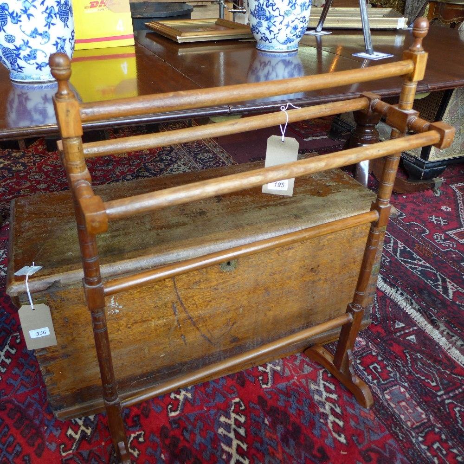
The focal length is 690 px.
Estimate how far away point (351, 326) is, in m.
1.64
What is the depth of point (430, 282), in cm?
207.8
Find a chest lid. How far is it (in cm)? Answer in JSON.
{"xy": [168, 225], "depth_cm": 155.2}
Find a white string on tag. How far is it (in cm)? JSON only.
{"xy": [28, 286], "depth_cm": 137.6}
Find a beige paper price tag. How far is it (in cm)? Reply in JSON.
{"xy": [278, 158], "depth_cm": 146.4}
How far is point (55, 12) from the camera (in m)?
1.48
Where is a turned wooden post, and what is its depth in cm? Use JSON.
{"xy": [374, 235], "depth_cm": 151.3}
